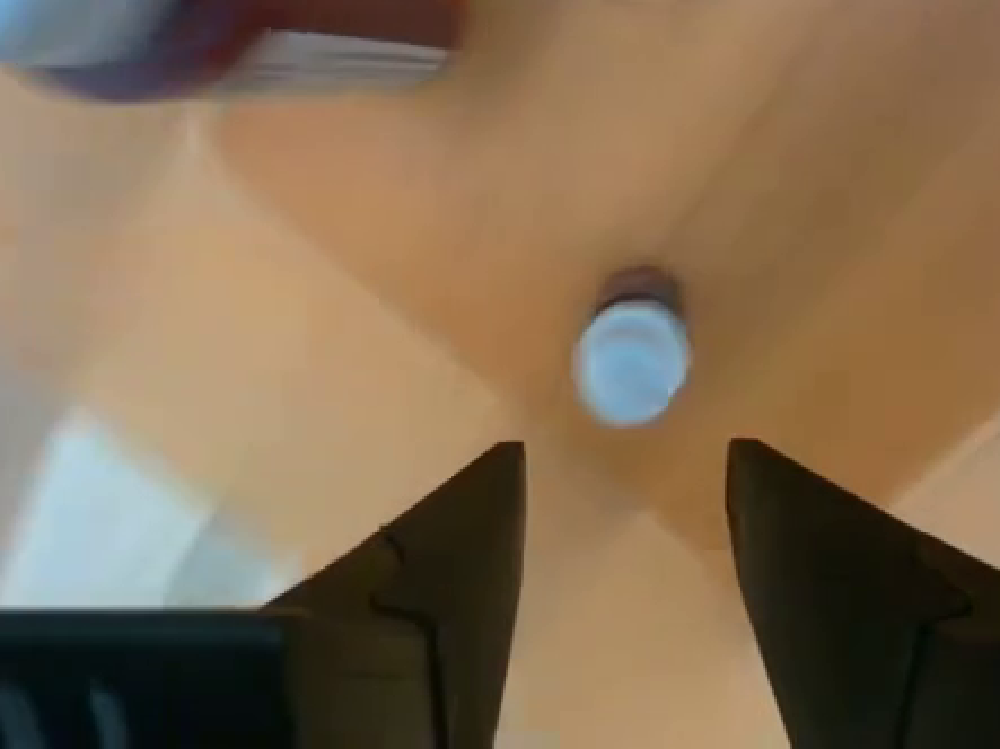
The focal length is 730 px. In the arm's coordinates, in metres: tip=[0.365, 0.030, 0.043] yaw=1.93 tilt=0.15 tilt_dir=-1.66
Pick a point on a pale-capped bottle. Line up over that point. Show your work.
Pale-capped bottle: at (630, 359)
Where the gripper would land: (635, 444)
Offset right in the picture ≈ -0.001 m
Offset up in the picture ≈ 0.015 m
Picture right, in the arm's axes = (cos(yaw), sin(yaw)) = (cos(1.93), sin(1.93)) = (-0.352, 0.936)
Picture up, in the arm's axes = (-sin(yaw), cos(yaw)) = (-0.936, -0.352)
Move = offset right * picture right + offset up * picture up = -0.001 * (-0.352, 0.936) + 0.015 * (-0.936, -0.352) = (-0.014, -0.006) m
Goal = tip + move = (0.365, 0.030) + (-0.014, -0.006) = (0.351, 0.024) m
Length of the move = sqrt((-0.014)^2 + (-0.006)^2) = 0.015 m
Lined up already (within 0.02 m)? 0.015 < 0.02, so yes
